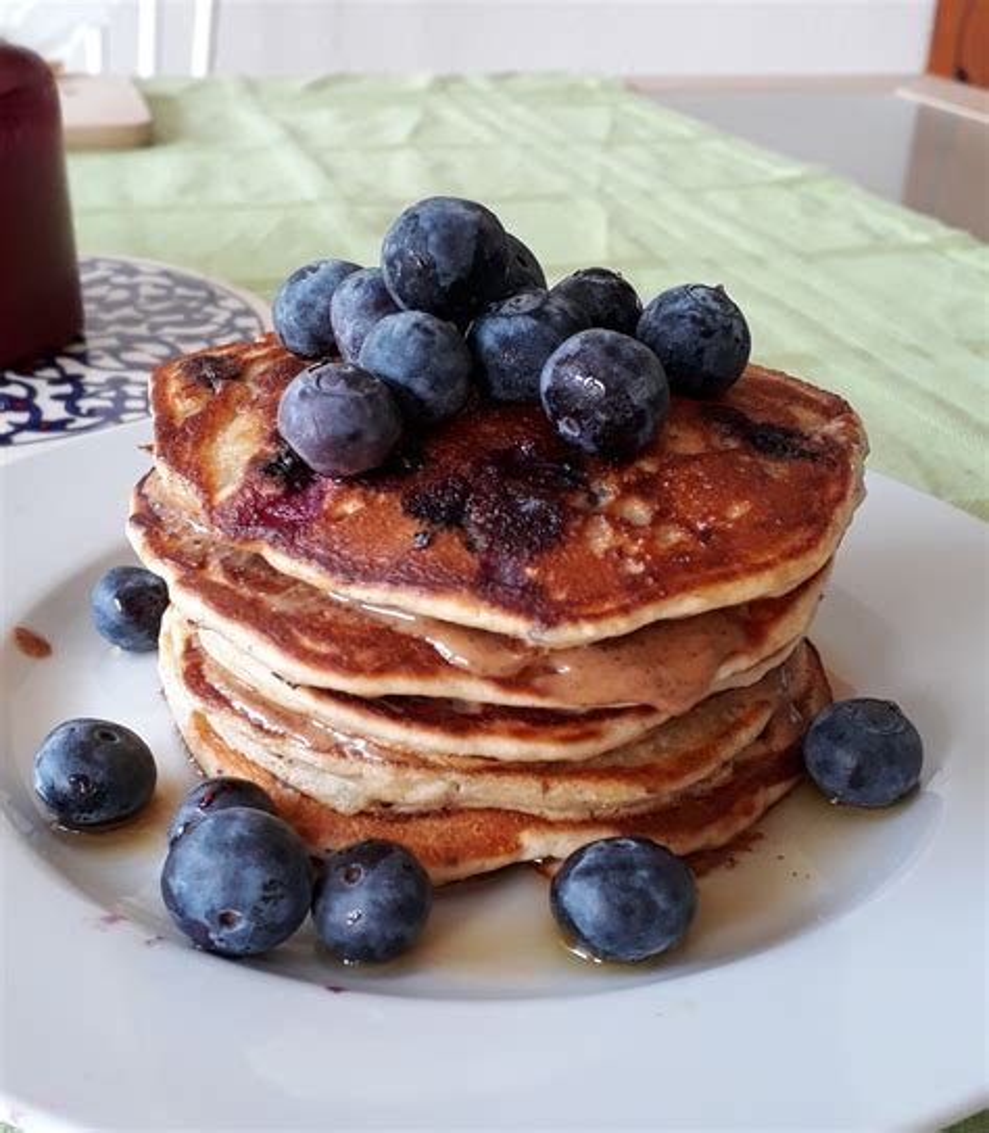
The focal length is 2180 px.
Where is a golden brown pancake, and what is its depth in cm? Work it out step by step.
Position in the image: (522, 499)
Endpoints: (165, 480), (848, 518)
Size in pixels = sqrt((848 - 165)**2 + (518 - 480)**2) = 684 px
Actual size ~ 8.7 cm
Distance = focal length * actual size / size in pixels = 2180 * 8.7 / 684 = 27.7 cm
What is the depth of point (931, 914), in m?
0.262
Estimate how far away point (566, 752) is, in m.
0.273
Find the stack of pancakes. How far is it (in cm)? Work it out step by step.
Position in the image: (499, 614)
Endpoints: (174, 601), (806, 627)
Size in pixels = sqrt((806 - 174)**2 + (627 - 601)**2) = 633 px
Actual size ~ 8.1 cm
Distance = focal length * actual size / size in pixels = 2180 * 8.1 / 633 = 27.9 cm
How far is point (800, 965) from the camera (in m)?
0.254
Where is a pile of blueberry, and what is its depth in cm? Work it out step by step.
Position in the image: (487, 343)
Endpoints: (282, 343), (750, 343)
Size in pixels = 750 - 282 = 468 px
Actual size ~ 6.1 cm
Distance = focal length * actual size / size in pixels = 2180 * 6.1 / 468 = 28.4 cm
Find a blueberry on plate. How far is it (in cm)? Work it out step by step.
Position in the image: (238, 881)
Endpoints: (165, 902), (307, 862)
Size in pixels = sqrt((307 - 165)**2 + (902 - 862)**2) = 148 px
Actual size ~ 1.7 cm
Distance = focal length * actual size / size in pixels = 2180 * 1.7 / 148 = 25.0 cm
